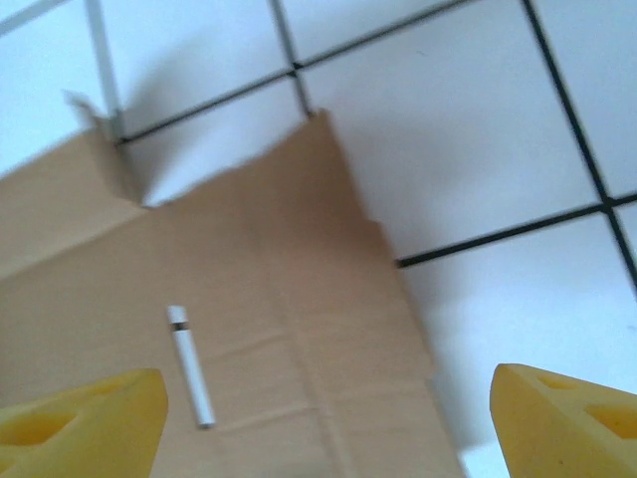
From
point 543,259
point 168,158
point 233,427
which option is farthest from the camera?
point 168,158

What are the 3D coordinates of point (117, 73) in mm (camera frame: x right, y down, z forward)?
(-108, -91, 210)

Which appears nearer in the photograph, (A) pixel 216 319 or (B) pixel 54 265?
(A) pixel 216 319

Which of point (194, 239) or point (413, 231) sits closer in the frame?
point (413, 231)

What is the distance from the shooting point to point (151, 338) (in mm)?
191

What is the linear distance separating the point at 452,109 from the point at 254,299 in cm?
11.9

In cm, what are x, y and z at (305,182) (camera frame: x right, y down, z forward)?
(-0.6, -2.7, 17.7)

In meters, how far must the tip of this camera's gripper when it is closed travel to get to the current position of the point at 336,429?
0.084

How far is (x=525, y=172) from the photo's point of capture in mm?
154

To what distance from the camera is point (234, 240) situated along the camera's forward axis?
0.184m

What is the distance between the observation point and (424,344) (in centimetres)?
15.8

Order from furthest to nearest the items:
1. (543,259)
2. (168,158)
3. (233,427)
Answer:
(168,158), (233,427), (543,259)

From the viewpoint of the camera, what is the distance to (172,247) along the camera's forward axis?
0.192 m

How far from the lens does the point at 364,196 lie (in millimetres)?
170

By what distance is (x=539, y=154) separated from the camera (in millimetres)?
153

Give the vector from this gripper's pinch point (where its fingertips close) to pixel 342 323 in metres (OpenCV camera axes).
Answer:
(0.008, 0.000, 0.074)

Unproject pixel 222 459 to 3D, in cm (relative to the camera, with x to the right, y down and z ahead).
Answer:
(-4.3, 9.8, 17.6)

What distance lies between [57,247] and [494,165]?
221mm

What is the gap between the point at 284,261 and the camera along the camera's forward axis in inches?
6.95

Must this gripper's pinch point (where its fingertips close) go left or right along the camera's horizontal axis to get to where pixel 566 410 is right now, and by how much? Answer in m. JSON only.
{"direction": "right", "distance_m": 0.041}

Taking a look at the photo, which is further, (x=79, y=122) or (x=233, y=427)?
(x=79, y=122)

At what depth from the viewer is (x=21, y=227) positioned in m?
0.218

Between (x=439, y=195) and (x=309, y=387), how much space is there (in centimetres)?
9.8

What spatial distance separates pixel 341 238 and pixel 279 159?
47 mm

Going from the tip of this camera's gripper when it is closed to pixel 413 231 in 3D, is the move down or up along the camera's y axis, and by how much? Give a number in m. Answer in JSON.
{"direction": "up", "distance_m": 0.039}

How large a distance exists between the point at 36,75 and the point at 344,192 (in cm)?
19.7
